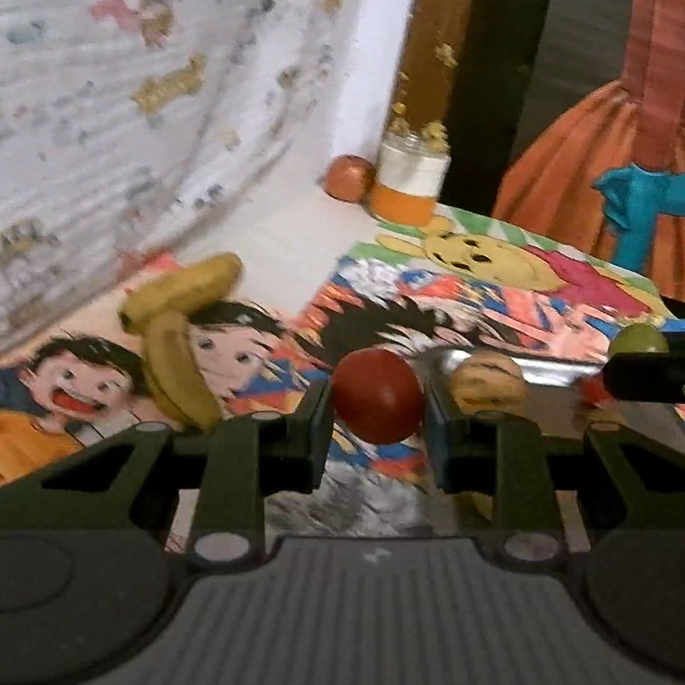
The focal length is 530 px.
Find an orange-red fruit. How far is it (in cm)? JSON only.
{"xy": [349, 176], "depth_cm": 67.1}
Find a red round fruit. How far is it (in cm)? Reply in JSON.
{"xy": [376, 393], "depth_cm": 14.4}
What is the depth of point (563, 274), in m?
0.614
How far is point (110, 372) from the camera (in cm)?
28.8
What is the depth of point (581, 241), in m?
0.914
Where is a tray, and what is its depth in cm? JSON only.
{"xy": [551, 374], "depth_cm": 38.7}
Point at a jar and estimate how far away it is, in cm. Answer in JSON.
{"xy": [408, 178], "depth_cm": 62.1}
